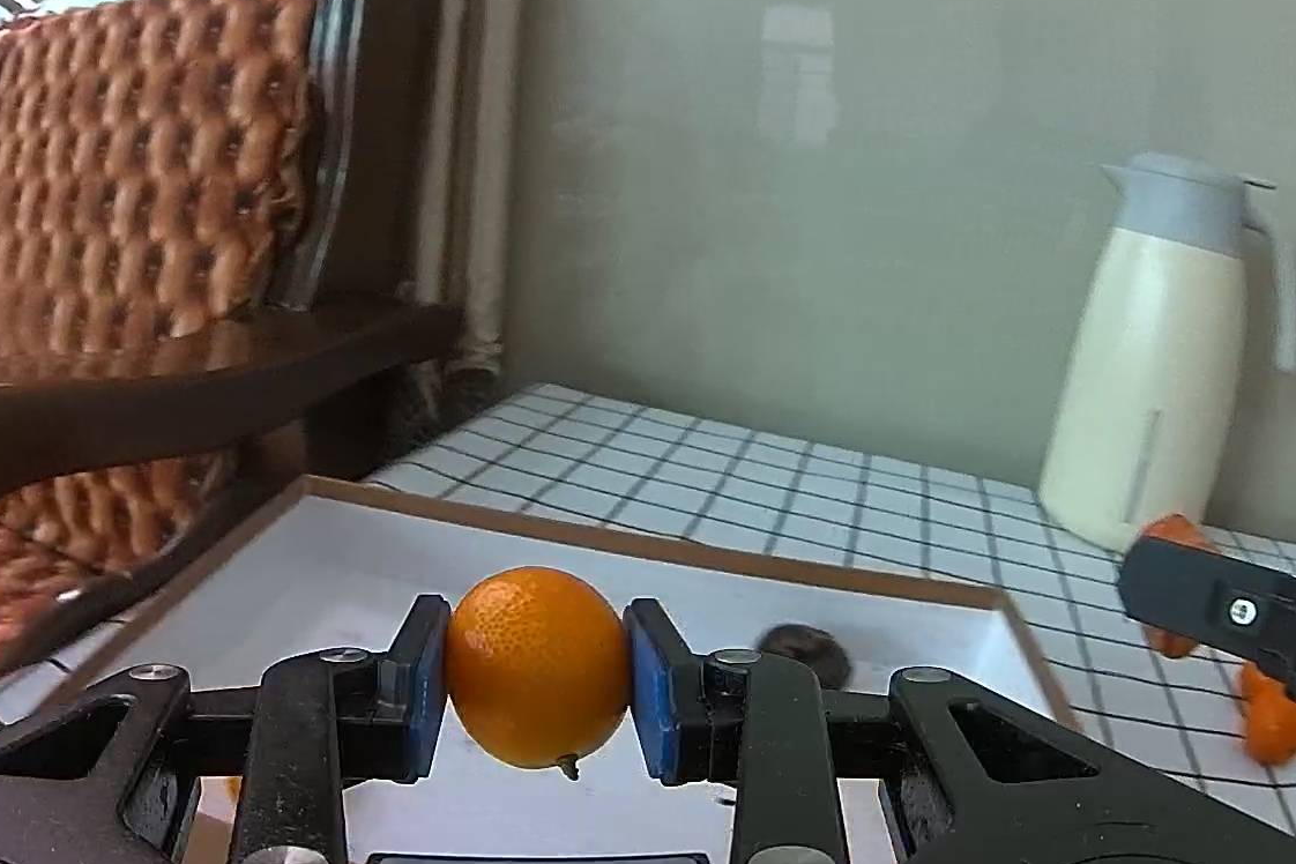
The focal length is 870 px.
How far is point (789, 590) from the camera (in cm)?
36.2
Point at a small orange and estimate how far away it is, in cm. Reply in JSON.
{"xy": [536, 653], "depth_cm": 12.9}
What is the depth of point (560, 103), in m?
0.74
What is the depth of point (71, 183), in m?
0.71
